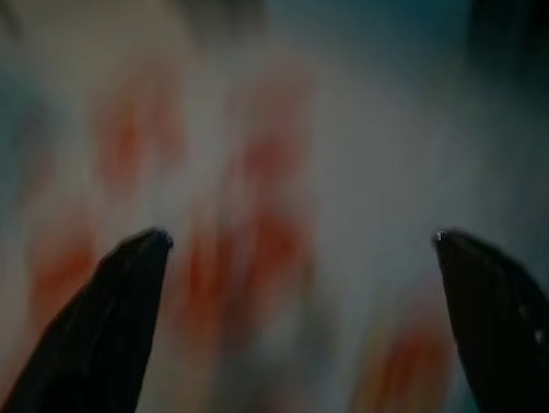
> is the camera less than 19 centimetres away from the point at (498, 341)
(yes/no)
yes
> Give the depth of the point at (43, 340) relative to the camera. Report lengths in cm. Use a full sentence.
The point at (43, 340) sits 7.4 centimetres from the camera.
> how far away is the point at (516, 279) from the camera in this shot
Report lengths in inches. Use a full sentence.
The distance from the camera to the point at (516, 279) is 3.3 inches.
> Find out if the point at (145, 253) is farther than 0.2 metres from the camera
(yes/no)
no
